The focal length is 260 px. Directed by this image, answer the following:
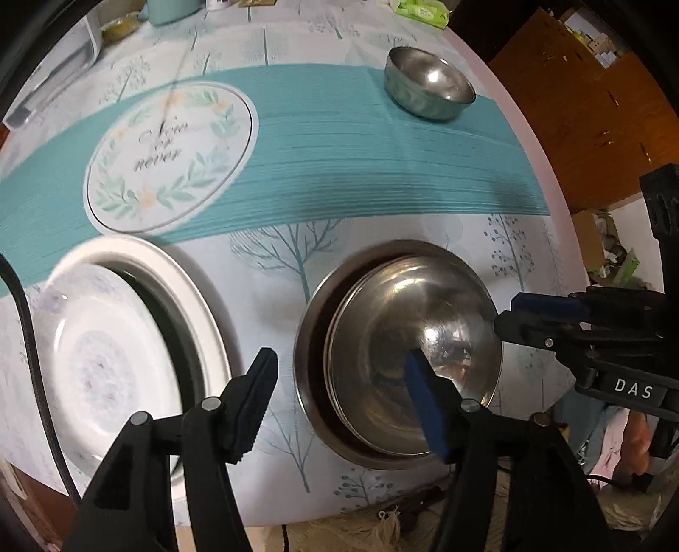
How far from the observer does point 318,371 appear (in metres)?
0.14

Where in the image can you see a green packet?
(422, 10)

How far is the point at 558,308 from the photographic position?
0.12 meters

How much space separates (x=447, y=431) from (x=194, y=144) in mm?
277

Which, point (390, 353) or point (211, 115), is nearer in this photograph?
point (390, 353)

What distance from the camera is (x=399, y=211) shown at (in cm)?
22.4

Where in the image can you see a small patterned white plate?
(110,364)

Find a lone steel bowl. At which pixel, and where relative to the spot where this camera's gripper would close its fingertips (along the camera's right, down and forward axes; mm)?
(429,83), offset (111, -283, 100)

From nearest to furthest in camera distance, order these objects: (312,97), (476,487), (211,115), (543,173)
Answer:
(476,487) < (211,115) < (312,97) < (543,173)

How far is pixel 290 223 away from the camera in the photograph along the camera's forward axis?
0.20 meters

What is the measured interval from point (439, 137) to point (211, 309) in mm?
297

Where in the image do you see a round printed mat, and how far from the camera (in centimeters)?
(169, 156), 18.6 centimeters

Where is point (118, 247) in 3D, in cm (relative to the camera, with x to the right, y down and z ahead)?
(-17.2, -3.2, 14.9)

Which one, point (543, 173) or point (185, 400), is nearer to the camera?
point (185, 400)

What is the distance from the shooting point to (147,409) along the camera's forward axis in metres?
0.14

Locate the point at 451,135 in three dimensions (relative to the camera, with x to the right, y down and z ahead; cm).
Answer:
(14.0, -18.8, 26.1)

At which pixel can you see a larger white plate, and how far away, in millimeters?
(186, 289), 159 millimeters

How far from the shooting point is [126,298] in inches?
5.35

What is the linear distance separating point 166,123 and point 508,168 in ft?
1.40

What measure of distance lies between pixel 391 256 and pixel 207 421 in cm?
12.8

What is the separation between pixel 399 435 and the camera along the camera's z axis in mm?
130

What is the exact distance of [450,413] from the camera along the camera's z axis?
0.07 metres
